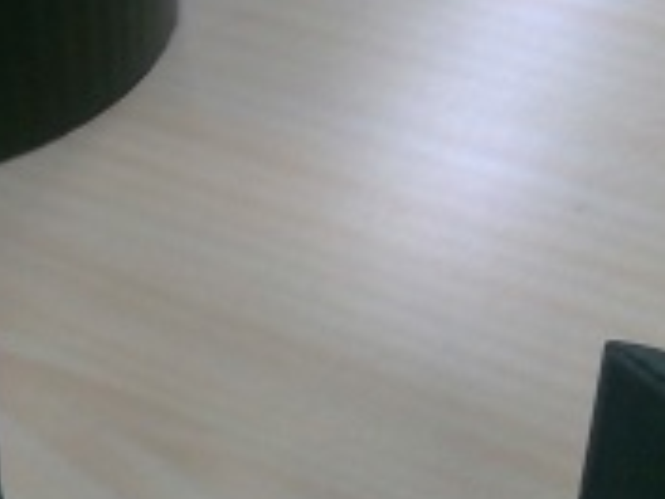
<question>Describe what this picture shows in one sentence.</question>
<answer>A blurry view of a pale, wood-grained surface with a soft shine, a dark curved object at the top left and a dark angular piece at the bottom right.</answer>
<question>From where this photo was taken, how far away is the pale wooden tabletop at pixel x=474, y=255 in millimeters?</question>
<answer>221 millimeters</answer>
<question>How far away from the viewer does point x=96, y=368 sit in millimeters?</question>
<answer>181 millimeters</answer>
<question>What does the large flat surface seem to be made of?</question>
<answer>Wood or wood-look laminate</answer>
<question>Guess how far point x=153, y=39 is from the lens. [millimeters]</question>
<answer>258 millimeters</answer>
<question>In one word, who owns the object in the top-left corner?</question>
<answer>Unknown</answer>
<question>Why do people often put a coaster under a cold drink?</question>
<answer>It keeps condensation from leaving a wet ring on the furniture.</answer>
